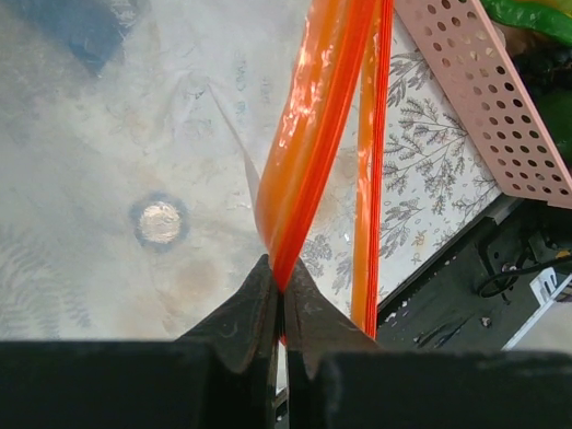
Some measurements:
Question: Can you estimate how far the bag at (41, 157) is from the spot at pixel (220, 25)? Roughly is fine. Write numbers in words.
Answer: six inches

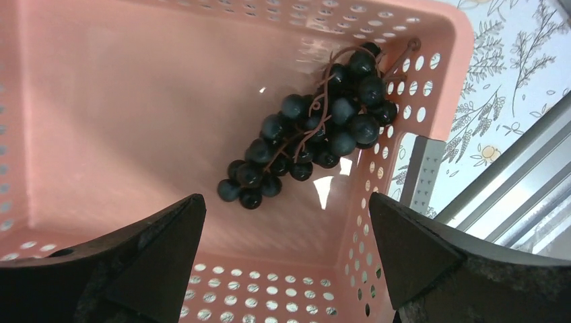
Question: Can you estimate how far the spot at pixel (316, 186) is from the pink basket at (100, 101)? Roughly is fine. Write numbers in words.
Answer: seven inches

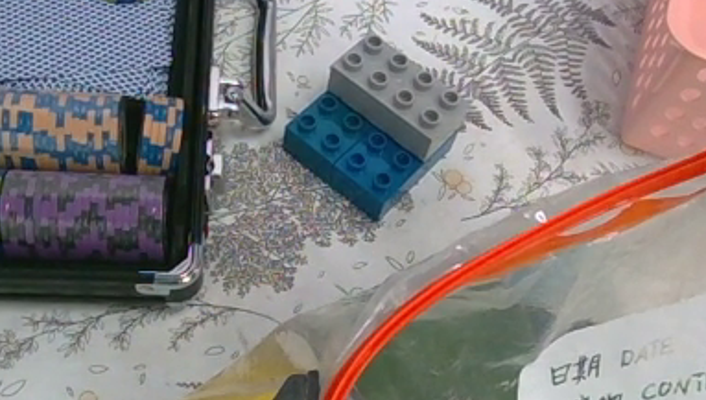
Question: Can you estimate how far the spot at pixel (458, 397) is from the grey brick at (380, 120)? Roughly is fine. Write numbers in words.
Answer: ten inches

